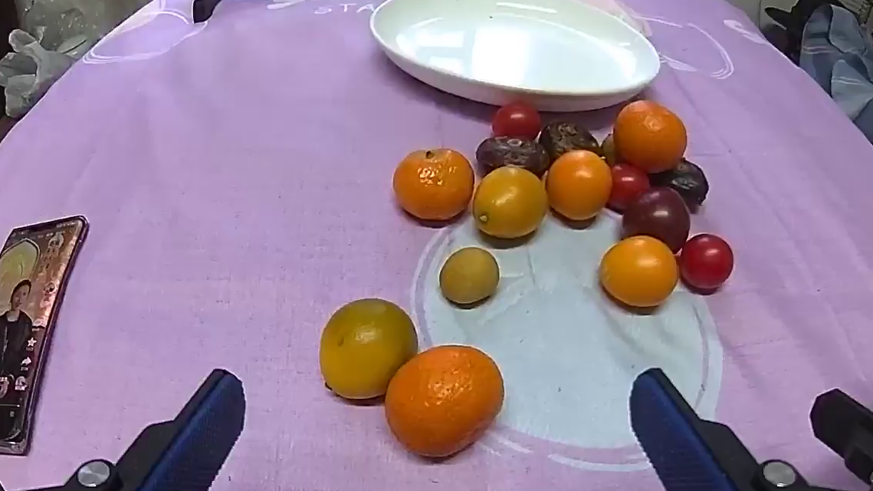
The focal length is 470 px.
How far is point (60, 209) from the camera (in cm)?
25.1
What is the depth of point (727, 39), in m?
0.479
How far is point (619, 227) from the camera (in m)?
0.261
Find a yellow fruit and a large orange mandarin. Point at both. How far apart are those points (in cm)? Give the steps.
Yellow fruit: at (368, 339), depth: about 17.0 cm
Large orange mandarin: at (444, 394), depth: about 15.1 cm
Offset across the image: about 3.1 cm
Depth offset = 17.0 - 15.1 = 1.9 cm
Distance = sqrt(offset across the image^2 + depth offset^2) = sqrt(3.1^2 + 1.9^2) = 3.6 cm
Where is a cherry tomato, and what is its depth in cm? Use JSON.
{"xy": [704, 262], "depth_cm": 21.9}
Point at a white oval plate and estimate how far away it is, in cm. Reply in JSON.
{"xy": [496, 44], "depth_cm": 41.1}
